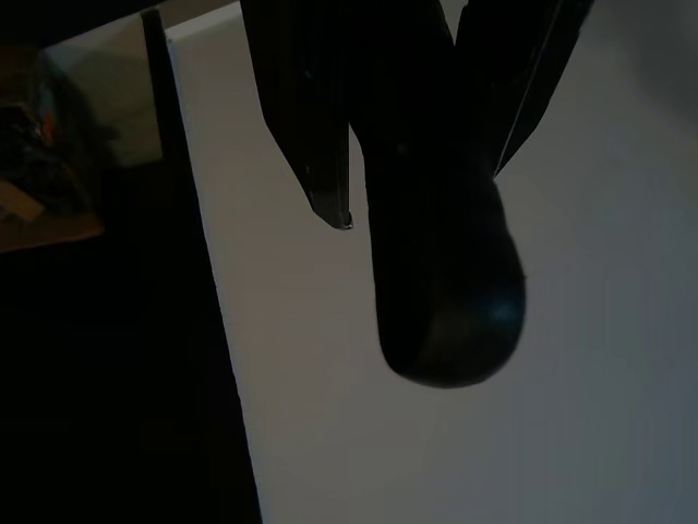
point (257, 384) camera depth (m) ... 0.388
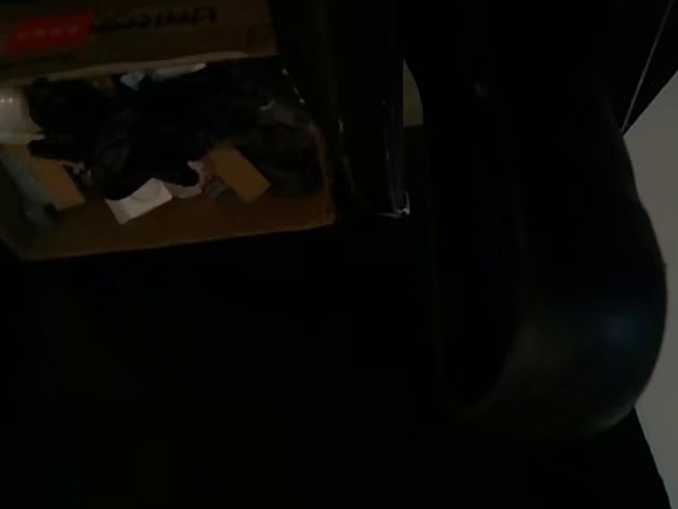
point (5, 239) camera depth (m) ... 0.861
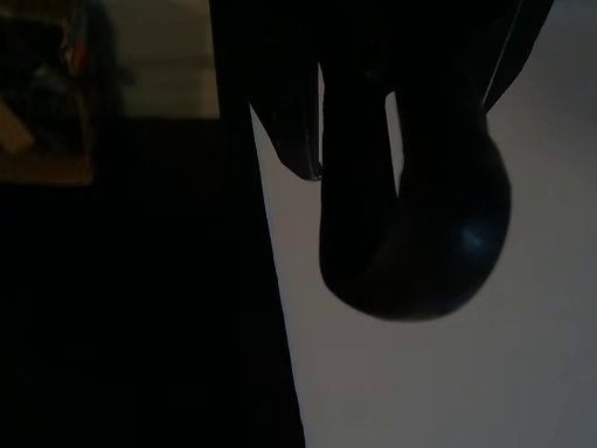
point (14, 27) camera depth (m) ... 0.630
